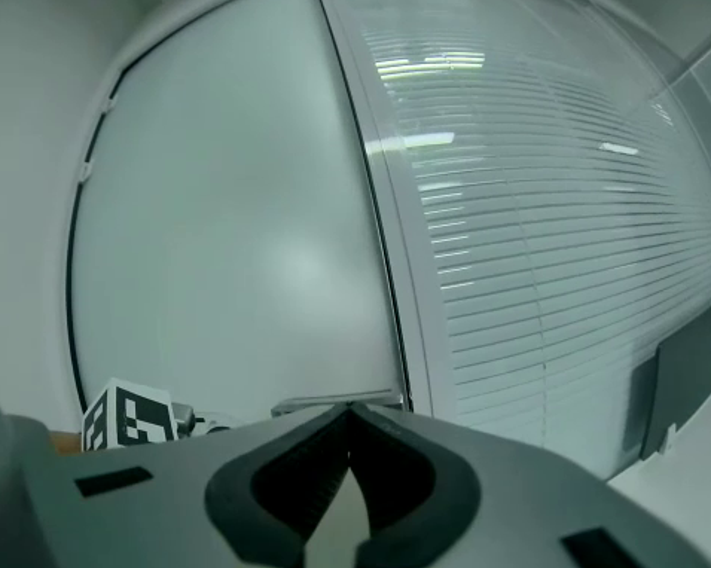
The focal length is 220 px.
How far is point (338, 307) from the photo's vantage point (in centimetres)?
30.4

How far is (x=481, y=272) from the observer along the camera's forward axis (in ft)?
0.92

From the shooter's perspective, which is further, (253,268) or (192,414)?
(253,268)

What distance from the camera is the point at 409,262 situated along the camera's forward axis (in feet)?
0.89

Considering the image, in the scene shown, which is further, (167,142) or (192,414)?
(167,142)

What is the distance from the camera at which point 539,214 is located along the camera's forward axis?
0.28 m

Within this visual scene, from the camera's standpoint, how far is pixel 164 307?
336mm

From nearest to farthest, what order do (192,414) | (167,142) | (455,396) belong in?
(192,414), (455,396), (167,142)

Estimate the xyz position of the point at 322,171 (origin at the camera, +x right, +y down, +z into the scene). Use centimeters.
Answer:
(-5.1, -17.2, 32.2)

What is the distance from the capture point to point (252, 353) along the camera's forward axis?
1.021 ft

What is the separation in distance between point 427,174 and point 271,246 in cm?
25.0

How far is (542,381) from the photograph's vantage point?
0.26 meters

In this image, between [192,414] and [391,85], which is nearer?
[192,414]

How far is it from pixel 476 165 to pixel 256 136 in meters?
0.37

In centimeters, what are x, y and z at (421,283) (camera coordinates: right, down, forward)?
(8.1, -0.1, 26.8)

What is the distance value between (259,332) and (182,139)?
45.5 centimetres

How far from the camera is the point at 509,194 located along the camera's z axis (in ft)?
0.93

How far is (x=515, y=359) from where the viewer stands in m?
0.27

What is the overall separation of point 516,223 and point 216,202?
0.48 meters

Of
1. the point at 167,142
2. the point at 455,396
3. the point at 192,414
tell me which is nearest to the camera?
the point at 192,414

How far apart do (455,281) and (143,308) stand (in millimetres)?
556

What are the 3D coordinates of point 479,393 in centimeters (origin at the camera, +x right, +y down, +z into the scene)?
(17.1, 14.9, 26.7)

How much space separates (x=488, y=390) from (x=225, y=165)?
555 millimetres
